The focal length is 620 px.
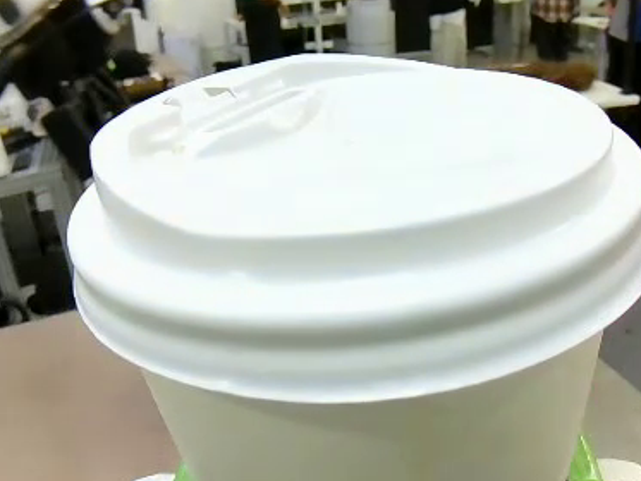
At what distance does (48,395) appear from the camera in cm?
73.1

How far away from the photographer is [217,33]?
242.38 inches

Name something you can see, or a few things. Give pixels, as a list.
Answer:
- cup [377,399]

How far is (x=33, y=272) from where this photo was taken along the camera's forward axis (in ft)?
8.005

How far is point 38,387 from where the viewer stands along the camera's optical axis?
0.750m

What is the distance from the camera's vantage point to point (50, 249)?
2.559 meters

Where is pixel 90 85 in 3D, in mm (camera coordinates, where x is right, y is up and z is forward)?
(-183, 124, 464)

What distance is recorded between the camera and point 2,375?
0.774 metres

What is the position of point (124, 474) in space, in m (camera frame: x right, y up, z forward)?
(-0.210, -0.246, 0.609)

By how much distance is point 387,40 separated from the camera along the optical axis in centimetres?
458.9

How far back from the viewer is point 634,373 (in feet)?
6.313
